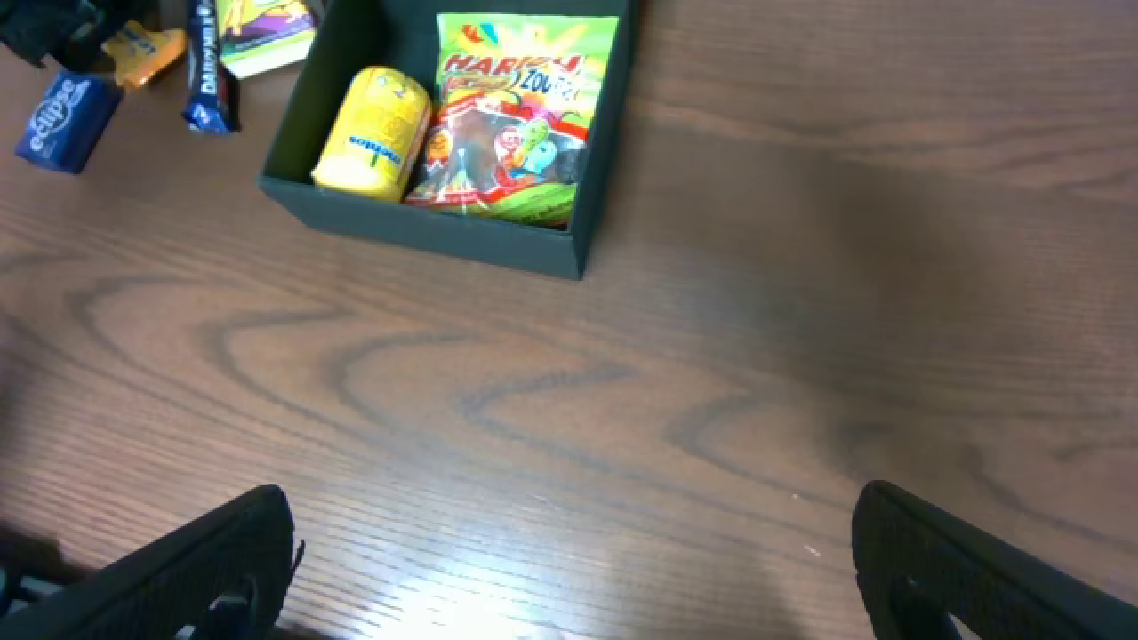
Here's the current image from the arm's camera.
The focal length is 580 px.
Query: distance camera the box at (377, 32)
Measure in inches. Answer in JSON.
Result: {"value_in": 17.1}
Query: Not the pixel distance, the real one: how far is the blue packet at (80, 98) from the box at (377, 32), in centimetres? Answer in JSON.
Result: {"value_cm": 23.4}
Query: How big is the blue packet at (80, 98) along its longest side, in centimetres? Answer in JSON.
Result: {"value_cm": 7.8}
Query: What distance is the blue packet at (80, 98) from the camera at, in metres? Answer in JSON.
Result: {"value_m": 0.437}
